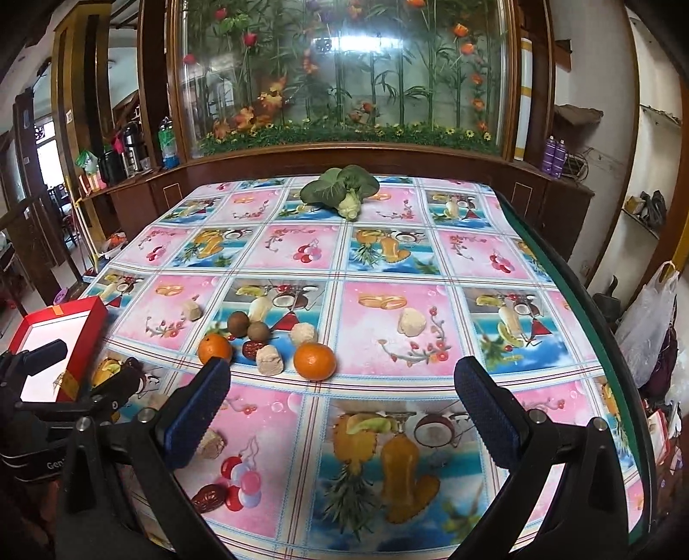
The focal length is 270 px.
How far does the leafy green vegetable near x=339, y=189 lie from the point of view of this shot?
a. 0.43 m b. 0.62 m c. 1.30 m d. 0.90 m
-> a
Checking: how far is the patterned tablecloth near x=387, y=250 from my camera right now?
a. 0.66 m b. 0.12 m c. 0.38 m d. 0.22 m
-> c
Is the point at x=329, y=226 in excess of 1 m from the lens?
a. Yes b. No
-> b
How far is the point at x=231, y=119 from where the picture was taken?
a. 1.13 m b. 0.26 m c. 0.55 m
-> a
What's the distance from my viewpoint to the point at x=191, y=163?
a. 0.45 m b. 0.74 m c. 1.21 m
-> c
